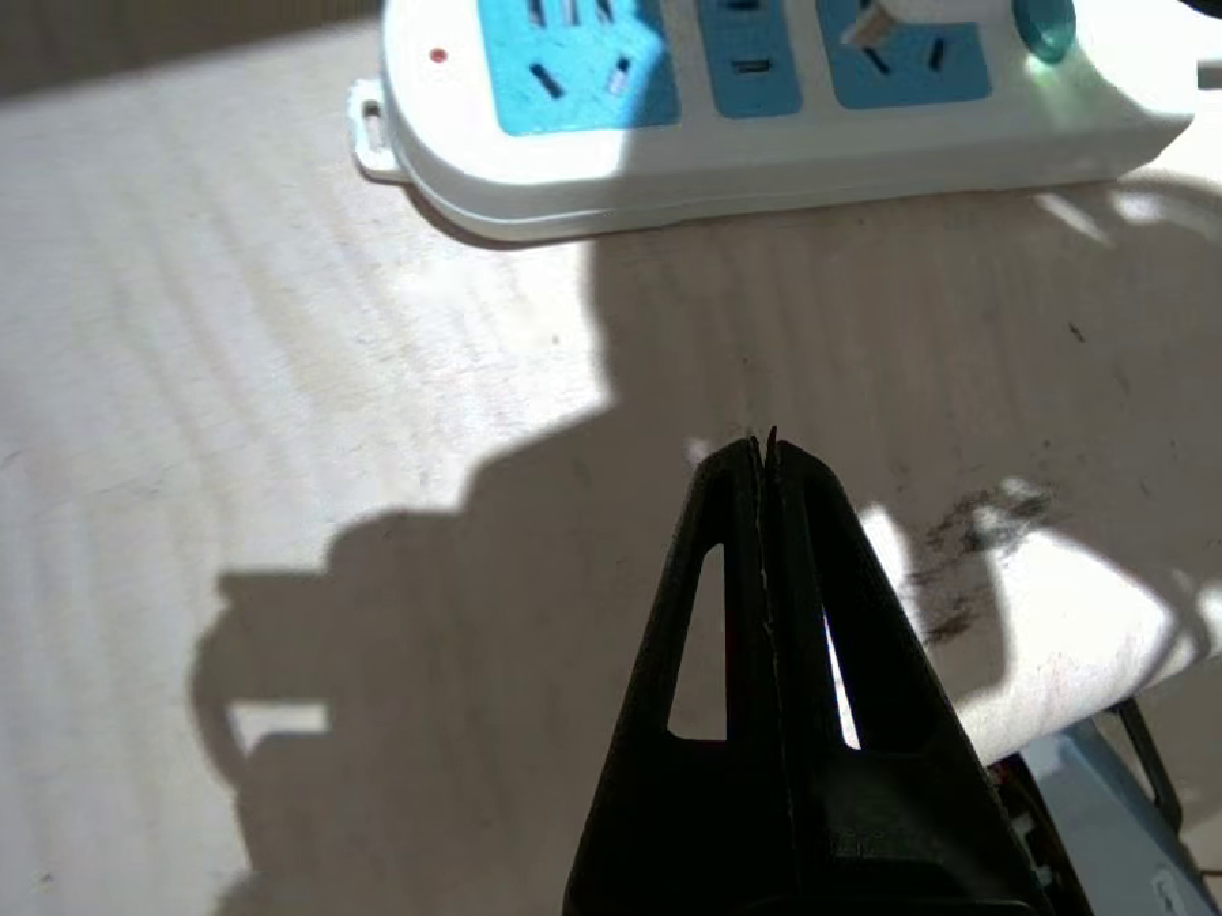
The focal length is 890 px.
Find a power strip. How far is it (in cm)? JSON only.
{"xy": [576, 117], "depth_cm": 18.3}
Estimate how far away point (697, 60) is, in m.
0.190
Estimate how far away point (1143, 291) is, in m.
0.253
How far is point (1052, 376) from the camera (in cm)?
24.2
